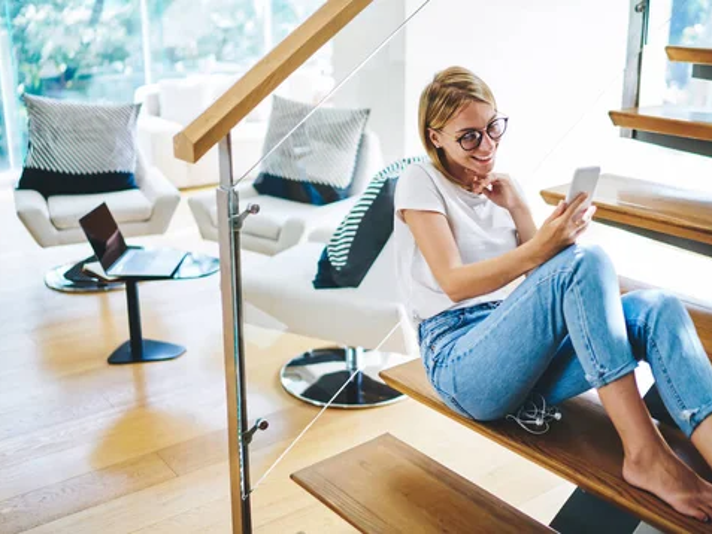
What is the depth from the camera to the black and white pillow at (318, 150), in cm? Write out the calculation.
Opposite edges: (321, 107), (298, 202)
True size across the view ≈ 22.1 cm
Size in pixels = √((321 − 298)² + (202 − 107)²) = 98 px
Focal length ≈ 890 px
Distance from the camera = focal length × true size / size in pixels = 890 × 22.1 / 98 = 200.7 cm
